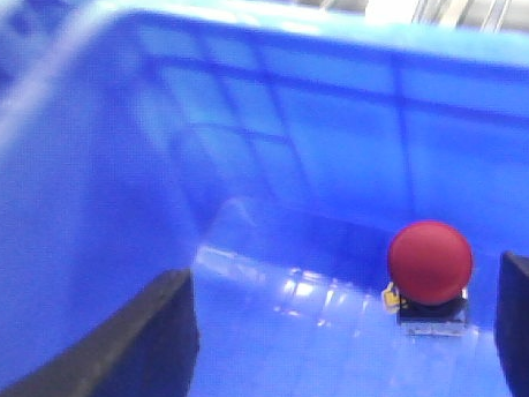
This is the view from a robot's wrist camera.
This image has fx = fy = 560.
Would the red button remain out ahead of the end effector after it moves 16 cm forward? (yes/no)
no

Report the distance the blue supply crate located at [249, 142] lies ahead of the fingertips along the gripper's heading. Give it in centimetres. No need to be exact.
19 cm

Does reaching the red button mean moving the hand left or right?
right

Left or right of the claw is the blue supply crate located at [249, 142]?
left

